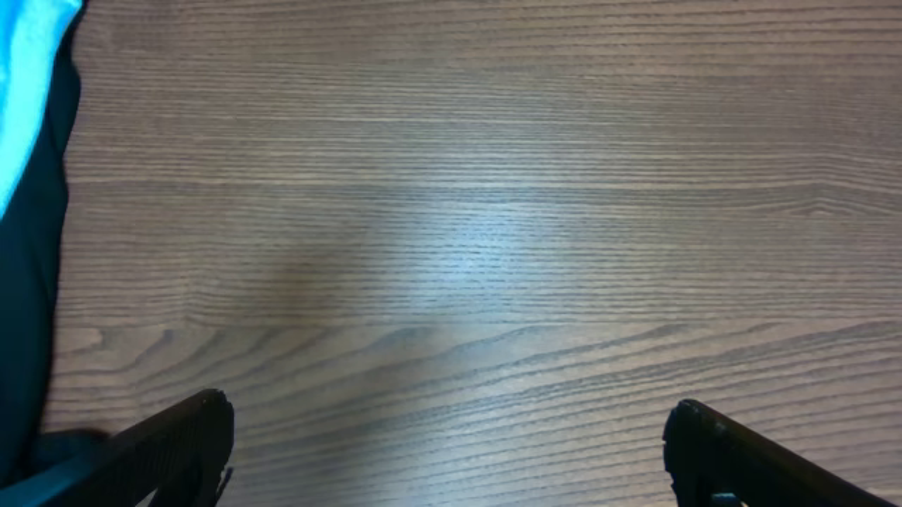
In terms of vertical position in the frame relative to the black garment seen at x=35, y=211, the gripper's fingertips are further down.
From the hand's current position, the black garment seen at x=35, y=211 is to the left.
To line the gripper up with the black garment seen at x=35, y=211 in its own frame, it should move 0.24 m to the left and 0.02 m down.
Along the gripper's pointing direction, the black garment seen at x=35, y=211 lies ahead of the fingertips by 0.17 m.
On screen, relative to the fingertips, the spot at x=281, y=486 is lower.
